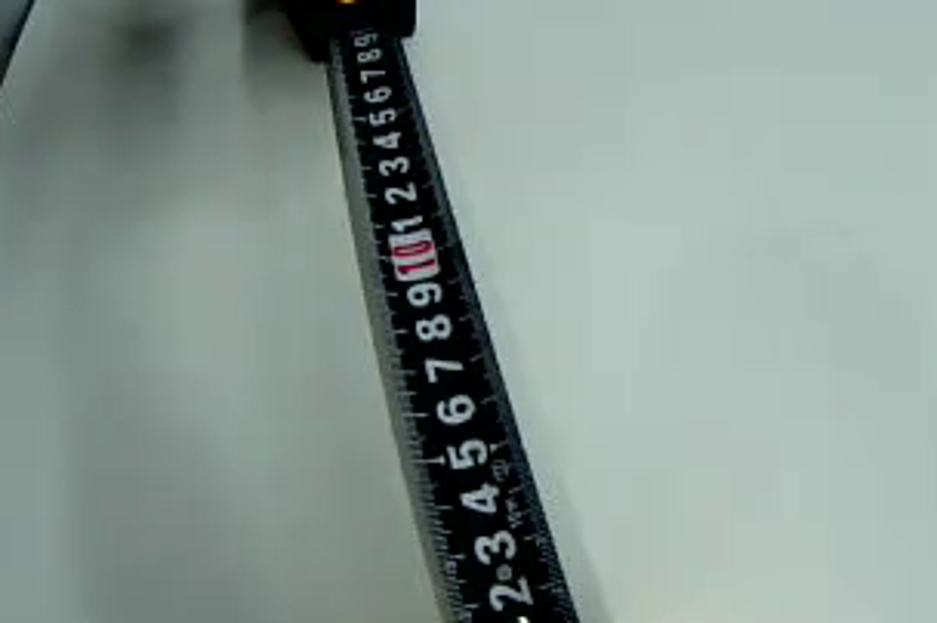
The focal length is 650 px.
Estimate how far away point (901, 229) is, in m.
0.165
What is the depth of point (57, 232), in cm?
17.7
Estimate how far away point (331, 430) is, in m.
0.148
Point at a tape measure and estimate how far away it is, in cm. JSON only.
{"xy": [503, 584], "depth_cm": 11.7}
